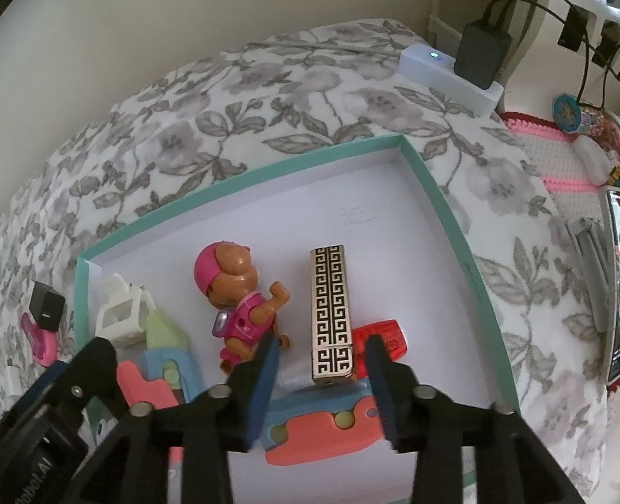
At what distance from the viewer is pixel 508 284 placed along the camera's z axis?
15.9 cm

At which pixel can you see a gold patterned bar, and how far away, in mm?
(331, 311), 138 mm

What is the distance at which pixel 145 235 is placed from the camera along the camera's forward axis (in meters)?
0.197

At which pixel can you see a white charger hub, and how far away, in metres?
(447, 75), 0.212 metres

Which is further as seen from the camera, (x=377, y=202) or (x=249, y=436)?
(x=377, y=202)

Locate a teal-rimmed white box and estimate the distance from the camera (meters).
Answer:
(456, 227), 0.150 meters

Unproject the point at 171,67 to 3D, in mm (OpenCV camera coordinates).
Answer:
(-233, -312, 335)

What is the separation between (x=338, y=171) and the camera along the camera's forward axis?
200 mm

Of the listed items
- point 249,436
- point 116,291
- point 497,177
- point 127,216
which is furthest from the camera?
point 127,216

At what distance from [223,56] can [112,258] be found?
32.2cm

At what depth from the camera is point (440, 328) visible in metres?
0.154

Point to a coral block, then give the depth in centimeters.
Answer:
(314, 435), 12.2 centimeters

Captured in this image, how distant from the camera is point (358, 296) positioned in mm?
169

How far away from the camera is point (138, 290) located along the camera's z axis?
0.542ft

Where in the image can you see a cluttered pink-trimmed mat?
(580, 170)

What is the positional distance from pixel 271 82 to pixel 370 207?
0.659 feet

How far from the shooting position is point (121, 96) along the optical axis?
1.102 feet

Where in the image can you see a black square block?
[47, 307]

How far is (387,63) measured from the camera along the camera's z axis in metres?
0.262

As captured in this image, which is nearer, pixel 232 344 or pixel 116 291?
pixel 232 344

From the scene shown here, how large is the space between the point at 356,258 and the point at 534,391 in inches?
6.72

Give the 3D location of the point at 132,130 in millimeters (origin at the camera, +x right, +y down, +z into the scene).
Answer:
(-237, -166, 280)

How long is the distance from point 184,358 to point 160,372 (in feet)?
0.061
